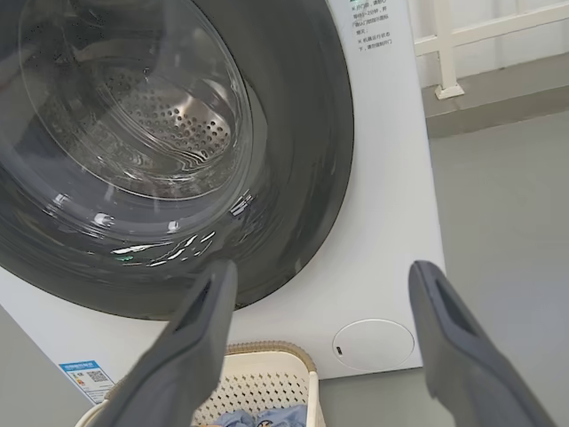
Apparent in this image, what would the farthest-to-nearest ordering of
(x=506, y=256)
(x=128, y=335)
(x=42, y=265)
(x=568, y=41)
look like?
(x=568, y=41) > (x=506, y=256) > (x=128, y=335) > (x=42, y=265)

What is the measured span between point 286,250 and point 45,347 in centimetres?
41.2

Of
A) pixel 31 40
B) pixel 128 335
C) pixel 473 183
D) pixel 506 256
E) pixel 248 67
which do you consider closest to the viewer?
pixel 248 67

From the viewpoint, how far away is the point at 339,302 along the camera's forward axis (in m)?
0.521

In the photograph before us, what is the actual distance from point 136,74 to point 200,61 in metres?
0.078

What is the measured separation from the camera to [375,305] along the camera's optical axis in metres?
0.519

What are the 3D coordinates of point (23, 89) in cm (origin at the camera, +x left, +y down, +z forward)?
(26.9, -12.8, 46.0)

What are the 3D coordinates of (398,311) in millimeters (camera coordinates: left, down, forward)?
(-134, 115, 518)

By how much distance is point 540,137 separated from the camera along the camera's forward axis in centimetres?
100.6

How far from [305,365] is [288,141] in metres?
0.260

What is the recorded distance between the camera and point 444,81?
1.142 meters

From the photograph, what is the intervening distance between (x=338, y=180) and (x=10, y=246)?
1.215 ft

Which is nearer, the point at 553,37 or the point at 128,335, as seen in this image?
the point at 128,335

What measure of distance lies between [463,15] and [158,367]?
1.239 meters

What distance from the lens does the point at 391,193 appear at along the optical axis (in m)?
0.432

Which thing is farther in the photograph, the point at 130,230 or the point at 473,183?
the point at 473,183

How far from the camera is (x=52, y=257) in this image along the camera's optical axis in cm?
49.8

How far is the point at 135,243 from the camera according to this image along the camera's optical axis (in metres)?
0.502

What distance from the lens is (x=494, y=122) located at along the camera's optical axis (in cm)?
110.7

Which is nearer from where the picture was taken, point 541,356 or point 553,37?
point 541,356

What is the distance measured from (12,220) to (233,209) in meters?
0.241

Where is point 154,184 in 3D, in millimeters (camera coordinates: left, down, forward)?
(150, -34, 517)

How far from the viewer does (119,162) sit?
0.512m
